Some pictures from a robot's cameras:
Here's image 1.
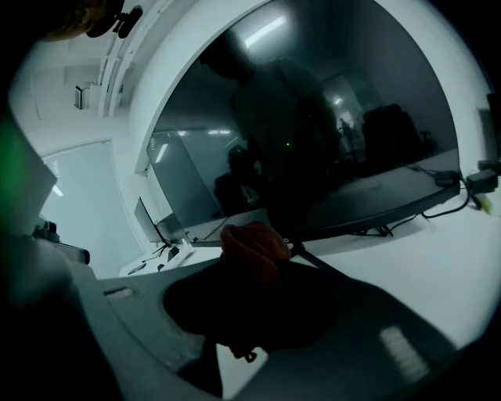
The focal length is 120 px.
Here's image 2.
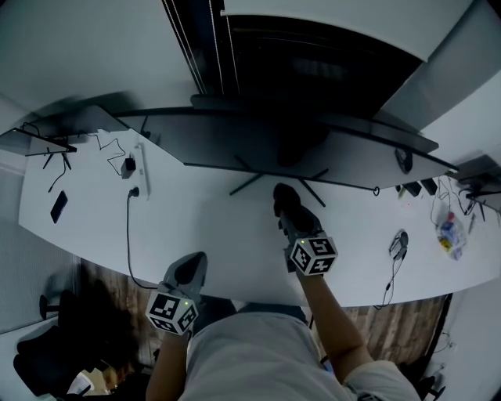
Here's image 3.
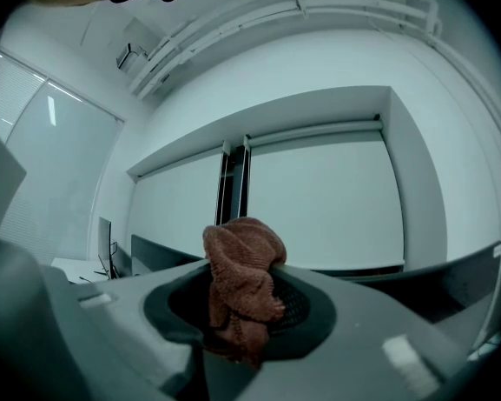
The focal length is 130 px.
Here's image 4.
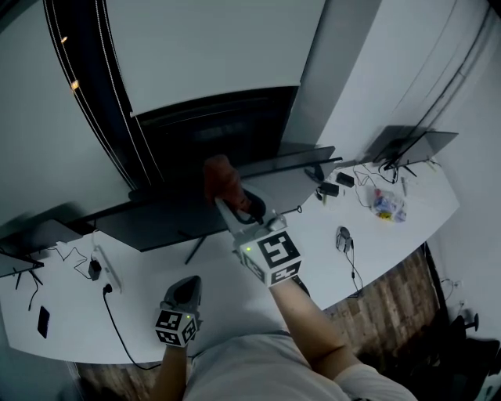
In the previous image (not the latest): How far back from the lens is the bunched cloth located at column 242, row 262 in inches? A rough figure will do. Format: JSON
{"result_in": 4}
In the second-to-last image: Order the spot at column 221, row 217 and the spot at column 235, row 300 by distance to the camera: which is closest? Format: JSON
{"result": "spot at column 235, row 300"}
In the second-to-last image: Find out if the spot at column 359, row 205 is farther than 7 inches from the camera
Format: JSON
{"result": true}
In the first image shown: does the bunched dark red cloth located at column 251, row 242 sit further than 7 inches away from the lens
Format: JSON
{"result": false}
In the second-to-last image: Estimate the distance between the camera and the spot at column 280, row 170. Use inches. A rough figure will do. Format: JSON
{"result_in": 24}
